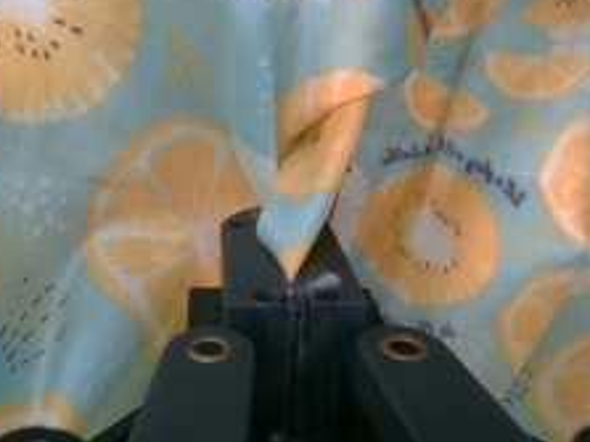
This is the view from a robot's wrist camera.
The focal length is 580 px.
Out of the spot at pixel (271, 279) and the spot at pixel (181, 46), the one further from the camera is the spot at pixel (181, 46).
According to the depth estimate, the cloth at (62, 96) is 0.11 m from the camera.
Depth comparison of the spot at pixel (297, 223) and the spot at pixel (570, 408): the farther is the spot at pixel (570, 408).
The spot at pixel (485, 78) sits 0.21 m from the camera.
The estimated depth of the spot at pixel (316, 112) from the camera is 0.10 m.
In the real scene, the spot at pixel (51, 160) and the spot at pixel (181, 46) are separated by 0.04 m, point to point.
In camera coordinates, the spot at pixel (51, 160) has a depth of 0.12 m.
